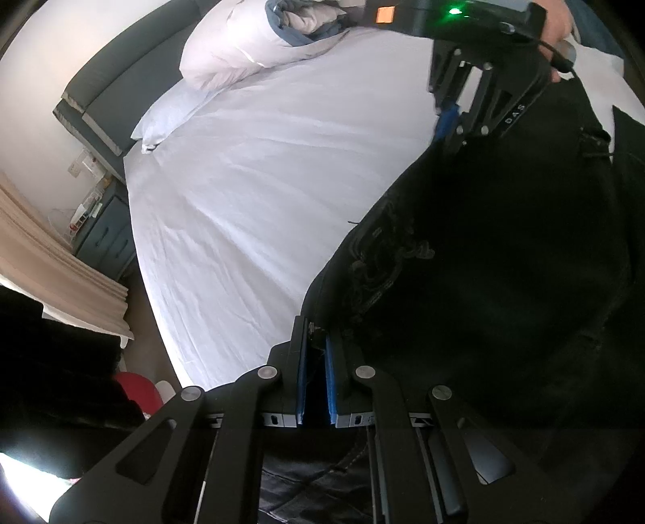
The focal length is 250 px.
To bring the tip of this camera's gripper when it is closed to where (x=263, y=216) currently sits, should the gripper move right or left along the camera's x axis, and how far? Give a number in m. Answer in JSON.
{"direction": "left", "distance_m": 0.064}

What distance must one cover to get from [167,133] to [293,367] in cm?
113.6

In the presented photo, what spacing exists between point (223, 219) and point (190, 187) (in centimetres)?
17.0

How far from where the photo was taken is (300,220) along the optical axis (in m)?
0.268

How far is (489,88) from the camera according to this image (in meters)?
0.146

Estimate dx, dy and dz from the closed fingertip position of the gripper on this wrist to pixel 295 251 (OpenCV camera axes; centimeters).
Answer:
(-2.1, -4.9, 12.0)

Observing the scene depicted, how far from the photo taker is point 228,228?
0.310 meters

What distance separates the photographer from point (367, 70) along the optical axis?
41.8 cm

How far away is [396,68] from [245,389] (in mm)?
585

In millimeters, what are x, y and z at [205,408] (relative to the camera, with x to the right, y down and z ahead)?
(-34, 44, 62)

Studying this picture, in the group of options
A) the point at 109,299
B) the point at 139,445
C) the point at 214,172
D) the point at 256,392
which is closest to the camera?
the point at 139,445

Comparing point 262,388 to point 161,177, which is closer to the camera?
point 262,388

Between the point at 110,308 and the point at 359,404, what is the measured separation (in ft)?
4.989

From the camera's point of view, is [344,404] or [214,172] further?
[214,172]

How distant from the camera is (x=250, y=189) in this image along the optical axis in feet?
1.090

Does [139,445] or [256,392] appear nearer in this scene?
[139,445]

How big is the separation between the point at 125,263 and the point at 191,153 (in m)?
1.093

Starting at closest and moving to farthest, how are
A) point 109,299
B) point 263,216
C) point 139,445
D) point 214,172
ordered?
1. point 139,445
2. point 263,216
3. point 214,172
4. point 109,299

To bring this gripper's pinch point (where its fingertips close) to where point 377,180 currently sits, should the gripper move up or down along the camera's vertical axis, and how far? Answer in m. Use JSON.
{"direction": "up", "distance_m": 0.127}

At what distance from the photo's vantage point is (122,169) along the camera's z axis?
3.562 feet

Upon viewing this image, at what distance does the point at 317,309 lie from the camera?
0.120 meters

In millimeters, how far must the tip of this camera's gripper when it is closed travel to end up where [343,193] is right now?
176

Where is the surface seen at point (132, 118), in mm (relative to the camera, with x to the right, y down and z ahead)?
(-1074, -857, 965)

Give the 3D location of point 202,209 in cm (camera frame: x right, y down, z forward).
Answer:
(-17.9, -8.8, 35.9)

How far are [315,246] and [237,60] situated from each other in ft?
2.905

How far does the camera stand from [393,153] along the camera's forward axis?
26.6 centimetres

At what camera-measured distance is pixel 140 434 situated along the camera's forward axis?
4.4 cm
